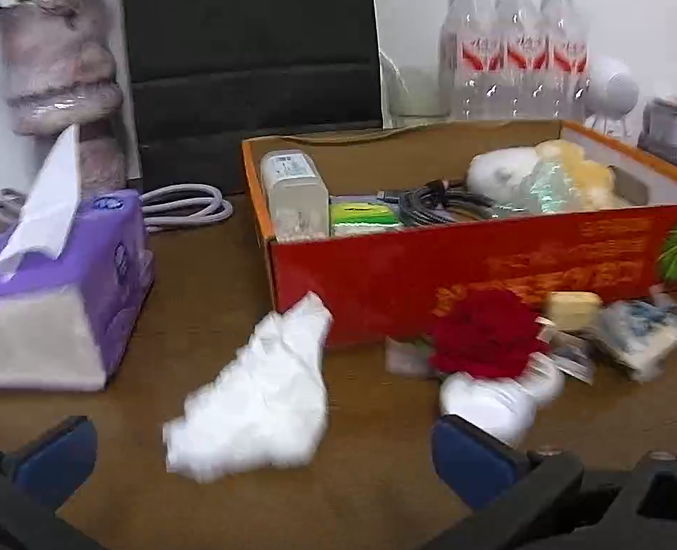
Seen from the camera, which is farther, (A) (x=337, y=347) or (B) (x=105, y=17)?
(B) (x=105, y=17)

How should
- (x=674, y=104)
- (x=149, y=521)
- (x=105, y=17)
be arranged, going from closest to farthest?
(x=149, y=521) → (x=105, y=17) → (x=674, y=104)

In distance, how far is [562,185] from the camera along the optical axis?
1.189ft

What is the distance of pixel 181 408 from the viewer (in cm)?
25.2

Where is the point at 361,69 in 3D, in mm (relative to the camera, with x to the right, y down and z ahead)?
(27, -203, 500)

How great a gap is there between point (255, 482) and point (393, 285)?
0.118m

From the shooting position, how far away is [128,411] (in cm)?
25.0

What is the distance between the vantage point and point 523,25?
22.41 inches

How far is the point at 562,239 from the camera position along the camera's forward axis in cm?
28.1

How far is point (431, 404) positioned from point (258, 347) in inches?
3.47

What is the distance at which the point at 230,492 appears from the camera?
0.206m

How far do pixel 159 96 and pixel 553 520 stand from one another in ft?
1.645

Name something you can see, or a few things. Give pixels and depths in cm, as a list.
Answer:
- red box [489, 268]: 27.8 cm
- bench [361, 496]: 20.4 cm
- crumpled tissue [261, 396]: 22.3 cm

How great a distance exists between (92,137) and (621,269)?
50.3 centimetres

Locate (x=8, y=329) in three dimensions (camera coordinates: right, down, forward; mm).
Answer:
(-171, 28, 238)

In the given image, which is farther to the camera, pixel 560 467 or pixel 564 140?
pixel 564 140

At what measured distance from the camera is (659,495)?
80 millimetres

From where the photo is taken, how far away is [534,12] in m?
0.569
